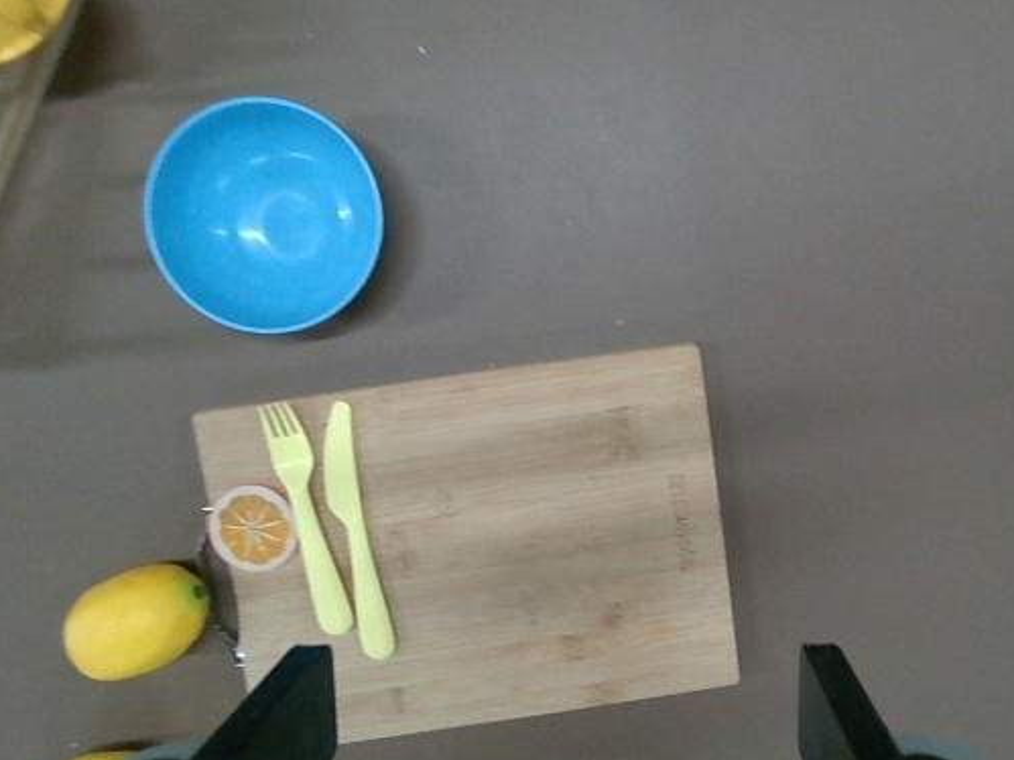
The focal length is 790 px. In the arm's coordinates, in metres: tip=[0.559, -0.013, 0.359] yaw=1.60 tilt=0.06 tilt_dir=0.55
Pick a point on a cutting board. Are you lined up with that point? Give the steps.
Cutting board: at (541, 498)
Where the gripper would land: (586, 384)
Offset right in the picture ≈ -0.031 m
Offset up in the picture ≈ -0.074 m
Picture right, in the arm's axes = (cos(yaw), sin(yaw)) = (cos(1.60), sin(1.60)) = (-0.029, 1.000)
Picture up, in the arm's axes = (-sin(yaw), cos(yaw)) = (-1.000, -0.029)
Move = offset right * picture right + offset up * picture up = -0.031 * (-0.029, 1.000) + (-0.074) * (-1.000, -0.029) = (0.075, -0.029) m
Target = tip + move = (0.559, -0.013) + (0.075, -0.029) = (0.634, -0.042) m
Distance to move = sqrt(0.075^2 + (-0.029)^2) = 0.080 m
Lined up (within 0.02 m)? 0.080 >= 0.02, so no
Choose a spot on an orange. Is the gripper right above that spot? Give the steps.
Orange: at (252, 527)
Where the gripper would land: (586, 384)
Offset right in the picture ≈ -0.218 m
Offset up in the picture ≈ -0.086 m
Picture right, in the arm's axes = (cos(yaw), sin(yaw)) = (cos(1.60), sin(1.60)) = (-0.029, 1.000)
Picture up, in the arm's axes = (-sin(yaw), cos(yaw)) = (-1.000, -0.029)
Move = offset right * picture right + offset up * picture up = -0.218 * (-0.029, 1.000) + (-0.086) * (-1.000, -0.029) = (0.092, -0.216) m
Target = tip + move = (0.559, -0.013) + (0.092, -0.216) = (0.651, -0.229) m
Distance to move = sqrt(0.092^2 + (-0.216)^2) = 0.235 m
Lined up (within 0.02 m)? 0.235 >= 0.02, so no
